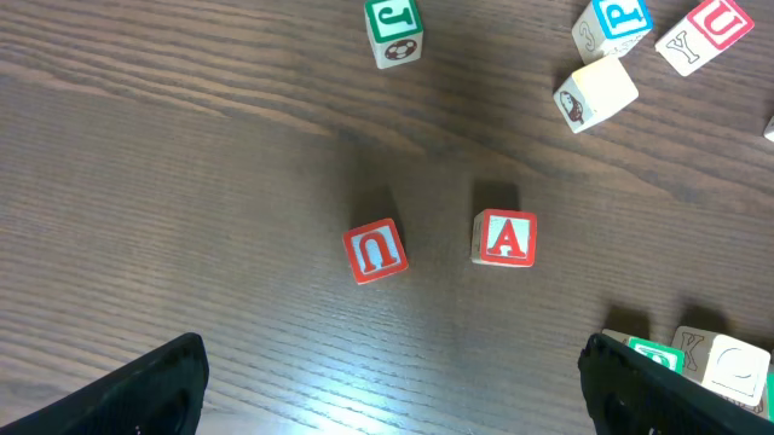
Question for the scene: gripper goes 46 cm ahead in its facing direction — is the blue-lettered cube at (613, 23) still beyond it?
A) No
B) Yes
A) No
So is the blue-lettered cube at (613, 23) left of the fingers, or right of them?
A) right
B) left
A) right
